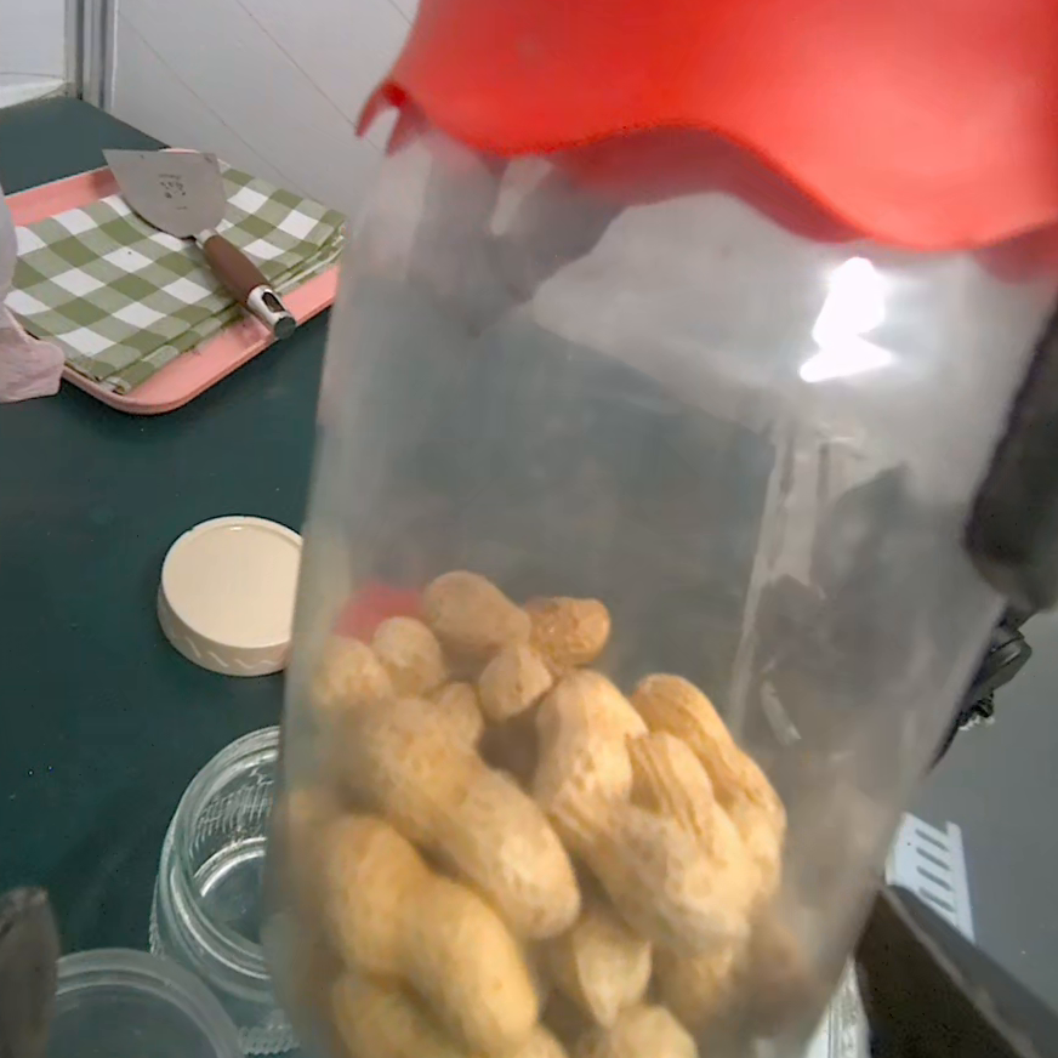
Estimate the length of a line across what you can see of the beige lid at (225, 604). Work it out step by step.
True size ≈ 7.8 cm
Opposite edges: (217, 671), (236, 515)
Apparent size = √((236 - 217)² + (671 - 515)²) = 157 px
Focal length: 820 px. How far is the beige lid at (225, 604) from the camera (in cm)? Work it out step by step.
Distance = focal length × true size / apparent size = 820 × 7.8 / 157 = 40.7 cm
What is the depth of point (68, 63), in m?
0.783
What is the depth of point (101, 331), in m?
0.507
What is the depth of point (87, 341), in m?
0.497
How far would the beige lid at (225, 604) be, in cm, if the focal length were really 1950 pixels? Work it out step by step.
Distance = focal length × true size / apparent size = 1950 × 7.8 / 157 = 96.9 cm
